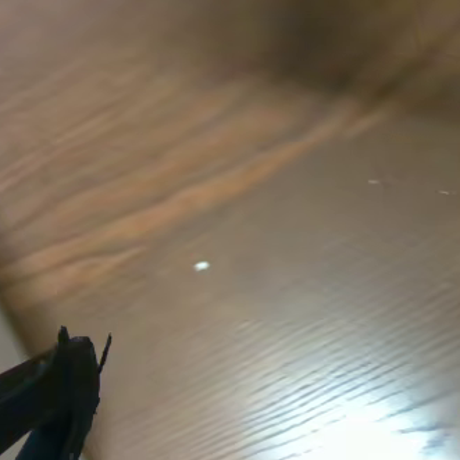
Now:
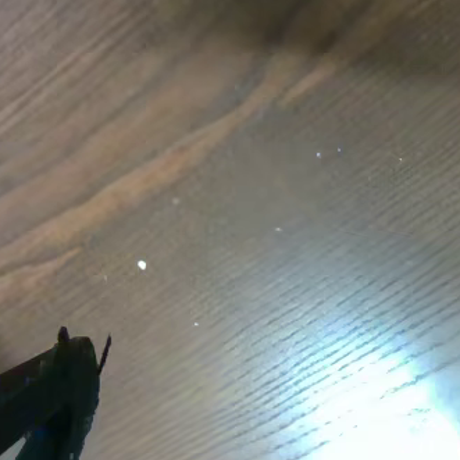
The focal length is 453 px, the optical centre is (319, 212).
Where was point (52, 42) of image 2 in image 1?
[150, 65]
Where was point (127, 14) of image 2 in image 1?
[219, 48]
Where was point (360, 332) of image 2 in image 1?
[394, 346]
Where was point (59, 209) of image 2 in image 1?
[133, 208]
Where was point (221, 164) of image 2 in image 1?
[285, 183]
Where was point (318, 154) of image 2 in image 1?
[371, 182]
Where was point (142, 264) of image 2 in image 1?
[203, 265]
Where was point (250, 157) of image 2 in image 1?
[312, 179]
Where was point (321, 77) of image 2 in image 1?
[381, 116]
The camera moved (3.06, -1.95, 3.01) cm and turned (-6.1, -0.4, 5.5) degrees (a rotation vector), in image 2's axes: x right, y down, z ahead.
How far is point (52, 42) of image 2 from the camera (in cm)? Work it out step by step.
Match in image 1: (150, 65)
Lens distortion: small
Corrected for the turn = (150, 65) rotated by (6.1, 0.4, -5.5) degrees = (131, 28)
Shift in x = 131 − 52 = 79 px
Pixels from centre = 131 − 319 = -188 px
Depth = (focal length × move right − pixels from centre × move ahead) / shift = (453 × 3.06 − (-188) × 3.01) / 79 = (1386.18 − (-565.88)) / 79 = 1952.06 / 79 = 24.7 cm
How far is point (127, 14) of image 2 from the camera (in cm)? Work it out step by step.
Match in image 1: (219, 48)
Lens distortion: small
Corrected for the turn = (219, 48) rotated by (6.1, 0.4, -5.5) degrees = (200, 2)
Shift in x = 200 − 127 = 73 px
Pixels from centre = 200 − 319 = -119 px
Depth = (focal length × move right − pixels from centre × move ahead) / shift = (453 × 3.06 − (-119) × 3.01) / 73 = (1386.18 − (-358.19)) / 73 = 1744.37 / 73 = 23.9 cm
